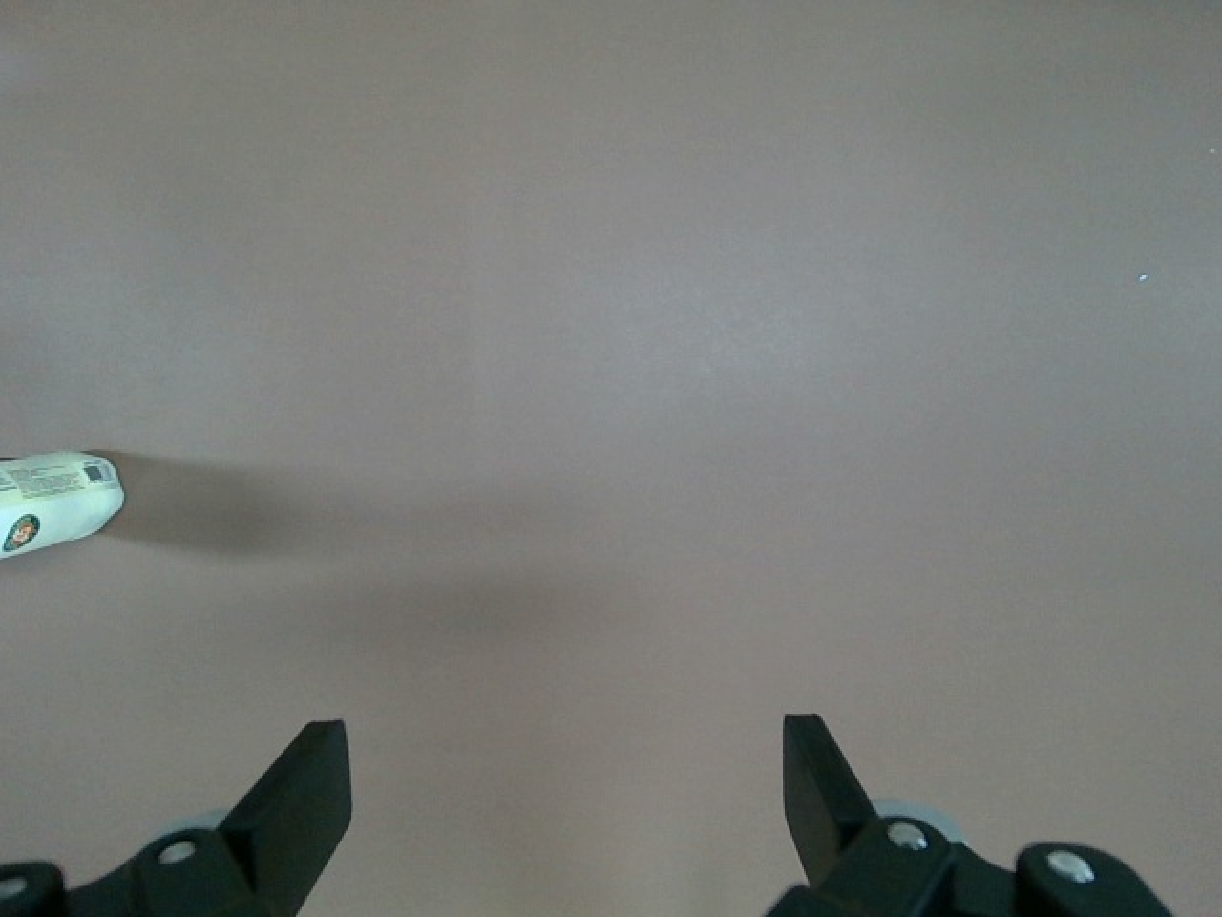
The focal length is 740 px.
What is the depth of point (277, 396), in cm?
62.6
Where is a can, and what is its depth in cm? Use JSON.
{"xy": [58, 503], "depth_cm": 53.1}
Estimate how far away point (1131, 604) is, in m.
0.66
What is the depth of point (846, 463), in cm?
64.1
